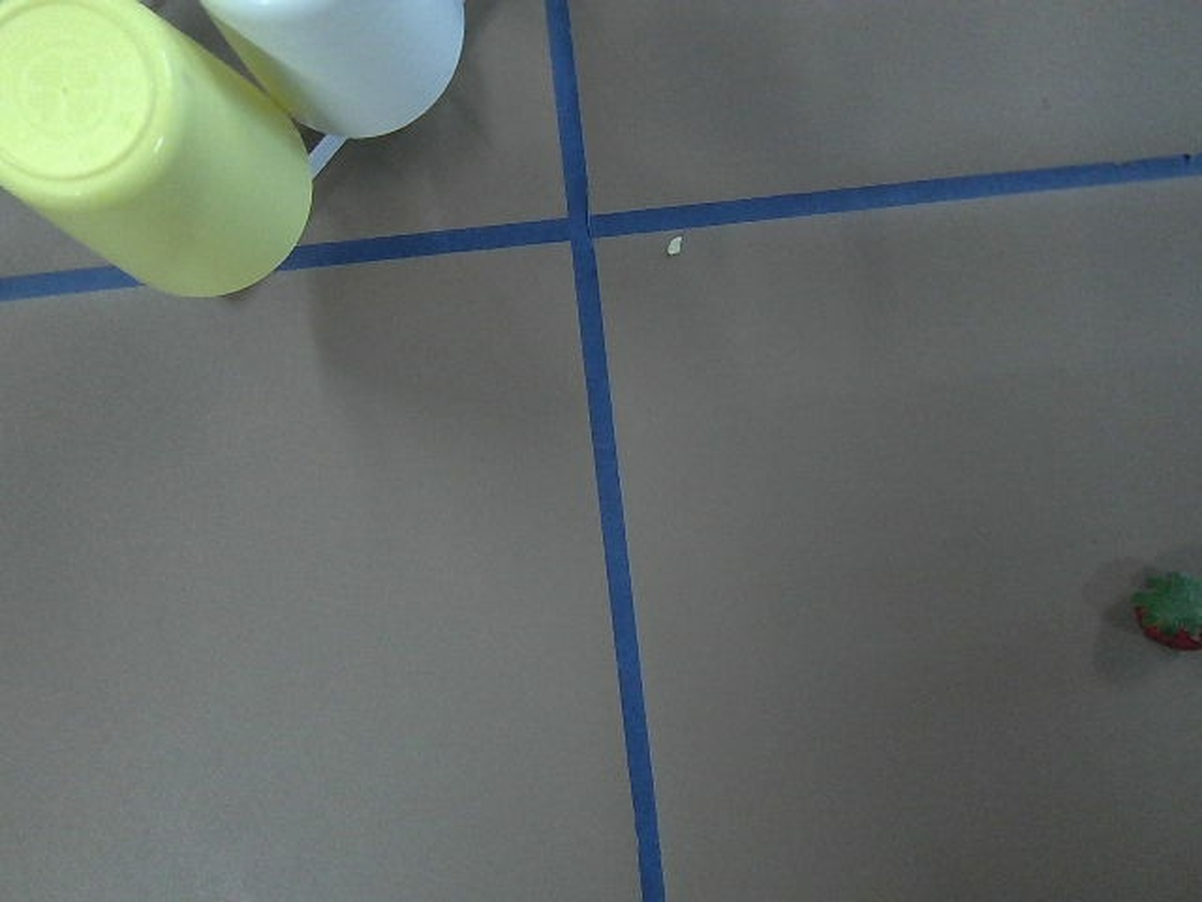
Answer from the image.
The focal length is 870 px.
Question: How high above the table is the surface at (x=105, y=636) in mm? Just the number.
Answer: 0

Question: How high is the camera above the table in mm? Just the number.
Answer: 371

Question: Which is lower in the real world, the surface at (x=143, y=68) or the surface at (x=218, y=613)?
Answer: surface at (x=218, y=613)

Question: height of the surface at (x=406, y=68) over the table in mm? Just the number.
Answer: 103

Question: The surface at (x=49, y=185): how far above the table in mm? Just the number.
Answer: 158

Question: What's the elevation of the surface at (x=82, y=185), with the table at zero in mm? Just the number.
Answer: 157

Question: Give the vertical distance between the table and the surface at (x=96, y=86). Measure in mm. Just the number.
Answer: 159

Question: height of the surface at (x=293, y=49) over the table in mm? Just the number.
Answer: 132

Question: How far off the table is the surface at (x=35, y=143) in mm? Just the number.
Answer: 159

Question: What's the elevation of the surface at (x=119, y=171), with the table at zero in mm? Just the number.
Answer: 157

